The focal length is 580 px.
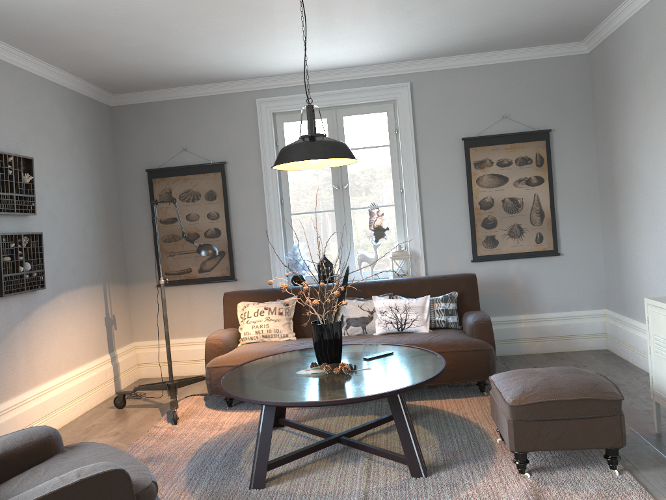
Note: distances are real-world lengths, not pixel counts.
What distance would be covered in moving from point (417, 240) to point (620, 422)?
283cm

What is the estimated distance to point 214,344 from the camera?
14.3ft

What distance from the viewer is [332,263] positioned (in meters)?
5.29

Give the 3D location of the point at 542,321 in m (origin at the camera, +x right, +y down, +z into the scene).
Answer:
(1.91, 0.69, 5.25)

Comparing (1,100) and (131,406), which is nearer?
(1,100)

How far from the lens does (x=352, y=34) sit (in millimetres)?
4354

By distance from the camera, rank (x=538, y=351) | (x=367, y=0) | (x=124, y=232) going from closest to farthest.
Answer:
(x=367, y=0)
(x=538, y=351)
(x=124, y=232)

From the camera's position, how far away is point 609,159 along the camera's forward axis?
488 cm

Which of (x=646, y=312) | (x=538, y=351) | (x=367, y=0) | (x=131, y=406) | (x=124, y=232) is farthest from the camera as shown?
(x=124, y=232)

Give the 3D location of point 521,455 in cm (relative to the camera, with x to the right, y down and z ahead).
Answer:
(91, 100, 277)

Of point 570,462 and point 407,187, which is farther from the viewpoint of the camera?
point 407,187

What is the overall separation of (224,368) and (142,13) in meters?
2.46

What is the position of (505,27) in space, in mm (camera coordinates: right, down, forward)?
(1350, -1708, 4510)

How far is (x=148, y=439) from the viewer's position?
3.75 m

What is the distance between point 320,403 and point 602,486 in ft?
4.37

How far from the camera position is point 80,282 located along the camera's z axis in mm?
4769

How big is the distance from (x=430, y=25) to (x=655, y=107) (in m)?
1.68

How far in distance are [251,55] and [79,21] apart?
1378 millimetres

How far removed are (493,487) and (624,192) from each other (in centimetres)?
293

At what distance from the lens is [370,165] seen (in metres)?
5.41

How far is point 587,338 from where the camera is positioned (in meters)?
5.21

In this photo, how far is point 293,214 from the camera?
5.49 metres

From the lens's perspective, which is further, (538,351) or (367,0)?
(538,351)
